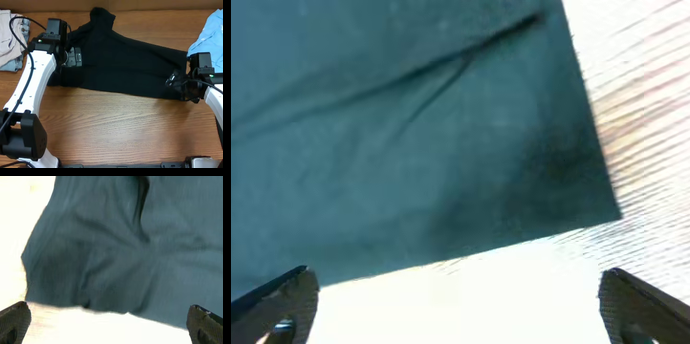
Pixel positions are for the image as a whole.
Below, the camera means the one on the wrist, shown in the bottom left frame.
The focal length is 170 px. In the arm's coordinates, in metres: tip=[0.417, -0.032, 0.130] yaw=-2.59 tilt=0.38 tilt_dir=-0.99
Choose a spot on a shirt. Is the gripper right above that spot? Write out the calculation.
Shirt: pixel (150, 236)
Where the gripper would land: (109, 268)
Gap right in the picture ≈ 0.056 m
Gap up in the picture ≈ 0.044 m
Picture right, in the arm's axes = (cos(yaw), sin(yaw)) = (cos(-2.59), sin(-2.59)) = (-0.852, -0.524)
Picture up, in the arm's axes = (-sin(yaw), cos(yaw)) = (0.524, -0.852)
Move = gap right × picture right + gap up × picture up = 0.056 × (-0.852, -0.524) + 0.044 × (0.524, -0.852) = (-0.025, -0.067) m
Target = tip + move = (0.417, -0.032) + (-0.025, -0.067) = (0.392, -0.099) m
Length of the move = √((-0.025)² + (-0.067)²) = 0.072 m
Lined up (within 0.02 m)? 0.072 ≥ 0.02, so no
